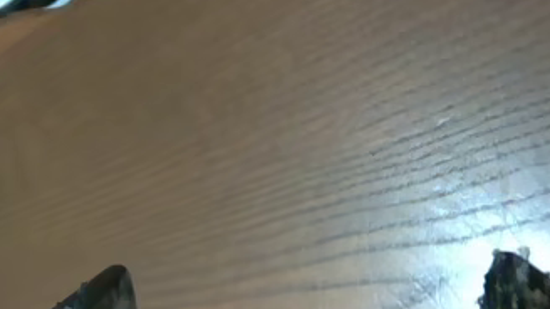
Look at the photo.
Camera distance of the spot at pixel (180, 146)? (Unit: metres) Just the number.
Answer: 0.263
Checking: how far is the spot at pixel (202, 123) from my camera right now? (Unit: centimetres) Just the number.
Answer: 25.4
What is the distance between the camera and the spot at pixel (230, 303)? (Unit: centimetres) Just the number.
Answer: 28.1
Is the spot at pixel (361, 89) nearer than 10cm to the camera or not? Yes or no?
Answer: No
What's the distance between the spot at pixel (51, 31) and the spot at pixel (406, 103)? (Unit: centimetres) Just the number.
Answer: 18.1
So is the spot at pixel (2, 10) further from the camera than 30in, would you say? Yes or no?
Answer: No
